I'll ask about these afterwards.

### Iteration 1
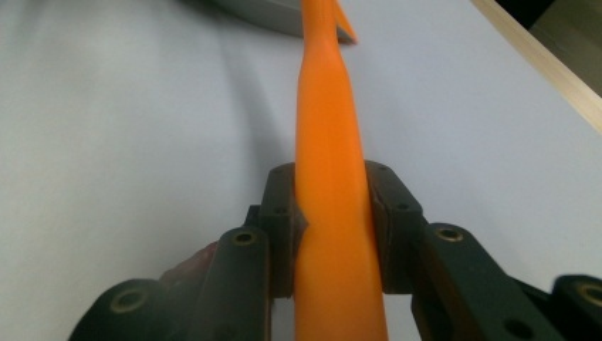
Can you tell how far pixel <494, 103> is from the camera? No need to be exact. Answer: Estimated at 254 millimetres.
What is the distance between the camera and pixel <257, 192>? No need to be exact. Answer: 160 millimetres from the camera.
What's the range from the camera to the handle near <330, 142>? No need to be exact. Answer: 92 millimetres, roughly.
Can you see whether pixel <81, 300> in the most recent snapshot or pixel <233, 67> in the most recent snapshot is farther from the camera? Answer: I think pixel <233, 67> in the most recent snapshot.

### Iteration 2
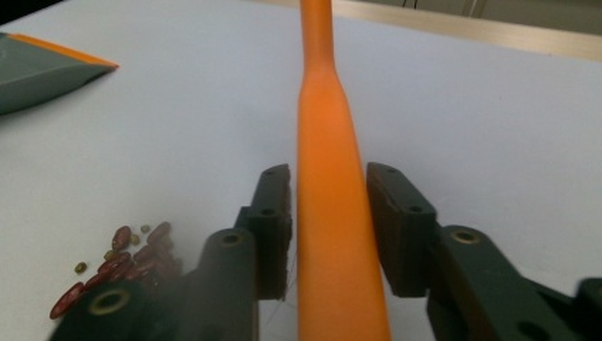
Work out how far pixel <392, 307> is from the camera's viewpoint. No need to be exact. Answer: Maybe 137 millimetres.
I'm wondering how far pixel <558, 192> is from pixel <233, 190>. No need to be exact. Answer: ~187 millimetres
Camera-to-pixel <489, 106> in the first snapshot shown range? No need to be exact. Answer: The camera is 249 millimetres from pixel <489, 106> in the first snapshot shown.
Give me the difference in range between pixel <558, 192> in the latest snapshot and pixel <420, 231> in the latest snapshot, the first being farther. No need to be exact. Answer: The gap is 100 millimetres.
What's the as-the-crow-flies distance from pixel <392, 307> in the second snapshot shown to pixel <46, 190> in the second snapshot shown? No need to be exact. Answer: Best guess: 220 millimetres.
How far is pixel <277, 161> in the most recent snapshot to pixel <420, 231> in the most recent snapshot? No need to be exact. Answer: Roughly 138 millimetres in a straight line.
